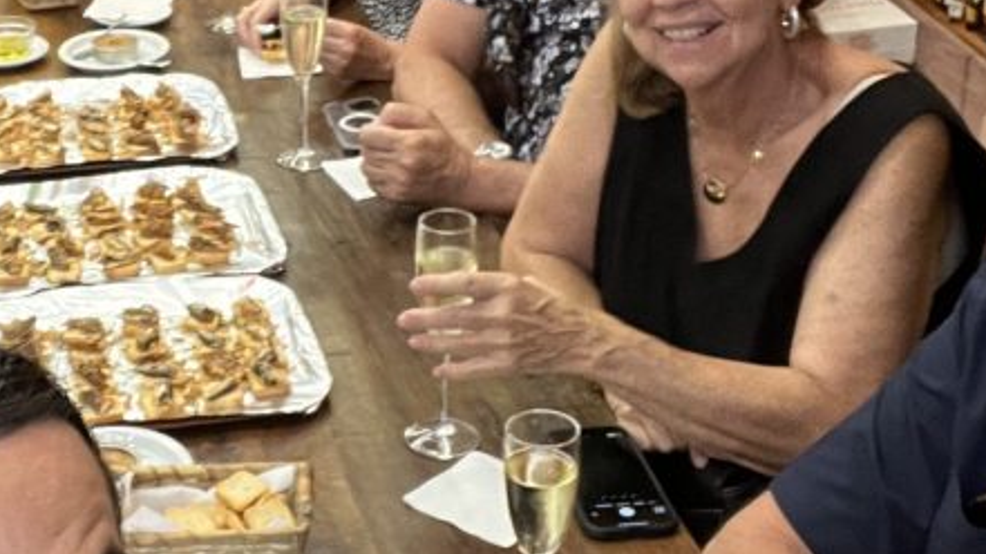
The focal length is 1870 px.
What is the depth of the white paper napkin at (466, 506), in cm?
186.3
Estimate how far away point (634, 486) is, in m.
1.88
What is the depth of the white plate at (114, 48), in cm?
306.4
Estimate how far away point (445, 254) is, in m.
2.03
